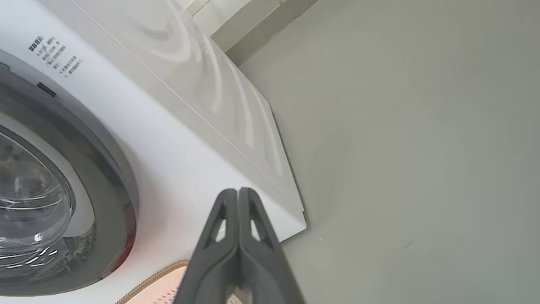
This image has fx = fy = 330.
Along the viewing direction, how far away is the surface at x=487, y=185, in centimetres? Maybe 45.0 cm.
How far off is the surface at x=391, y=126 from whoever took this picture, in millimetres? 595 mm or so.
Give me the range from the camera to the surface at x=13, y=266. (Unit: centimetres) I'd say 47.5 cm.
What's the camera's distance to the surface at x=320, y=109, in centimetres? About 73.1 cm.
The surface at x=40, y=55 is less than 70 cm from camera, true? Yep
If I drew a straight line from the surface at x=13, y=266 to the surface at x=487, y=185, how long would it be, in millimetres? ~699 mm
